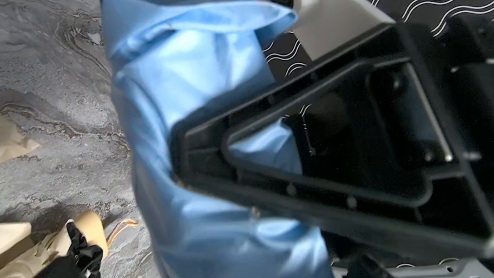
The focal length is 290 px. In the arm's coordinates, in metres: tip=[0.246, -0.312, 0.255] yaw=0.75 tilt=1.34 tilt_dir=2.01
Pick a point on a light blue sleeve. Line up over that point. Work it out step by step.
Light blue sleeve: pixel (176, 46)
Going straight down, the gripper lands at: (214, 274)
Gap right in the picture ≈ -0.050 m
Gap up in the picture ≈ 0.041 m
Picture right, in the arm's axes = (cos(yaw), sin(yaw)) = (cos(0.75), sin(0.75)) = (0.732, 0.682)
Picture up, in the arm's axes = (-sin(yaw), cos(yaw)) = (-0.682, 0.732)
Move = gap right × picture right + gap up × picture up = -0.050 × (0.732, 0.682) + 0.041 × (-0.682, 0.732) = (-0.065, -0.004) m
Goal = tip + move = (0.246, -0.312) + (-0.065, -0.004) = (0.181, -0.316) m
Length of the move = √((-0.065)² + (-0.004)²) = 0.065 m
Lined up already (within 0.02 m)? 0.065 ≥ 0.02, so no
